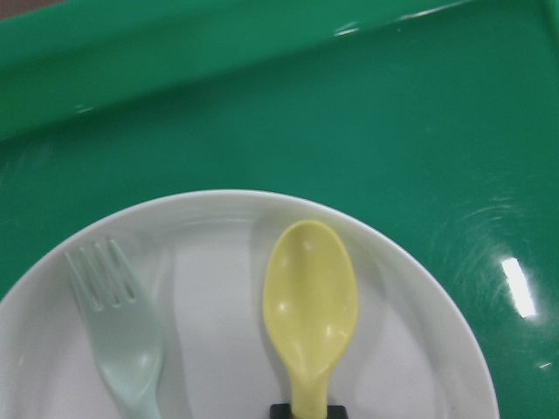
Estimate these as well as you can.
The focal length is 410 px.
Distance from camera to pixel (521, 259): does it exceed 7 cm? yes
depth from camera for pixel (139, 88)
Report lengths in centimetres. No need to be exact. 15 cm
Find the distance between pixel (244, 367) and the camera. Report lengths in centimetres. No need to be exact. 15 cm
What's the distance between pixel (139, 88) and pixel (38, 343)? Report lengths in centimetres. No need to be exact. 10 cm
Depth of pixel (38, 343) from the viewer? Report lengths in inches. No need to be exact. 6 in
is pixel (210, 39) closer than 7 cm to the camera no
